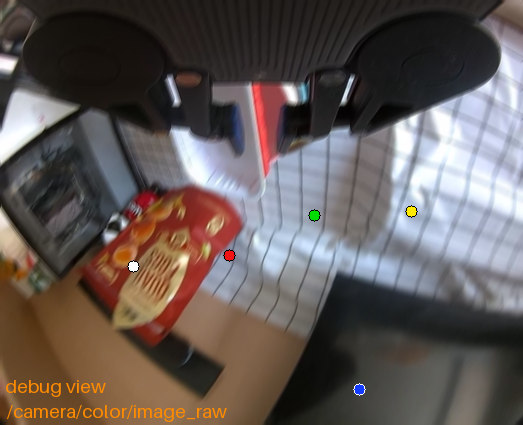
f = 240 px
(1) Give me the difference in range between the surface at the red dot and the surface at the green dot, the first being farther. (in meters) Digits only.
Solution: 0.125
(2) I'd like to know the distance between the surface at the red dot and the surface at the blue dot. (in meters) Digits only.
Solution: 0.425
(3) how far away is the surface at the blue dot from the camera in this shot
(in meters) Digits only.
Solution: 0.254
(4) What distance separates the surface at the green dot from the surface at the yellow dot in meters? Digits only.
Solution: 0.198
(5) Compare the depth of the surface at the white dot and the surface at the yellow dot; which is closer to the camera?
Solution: surface at the yellow dot
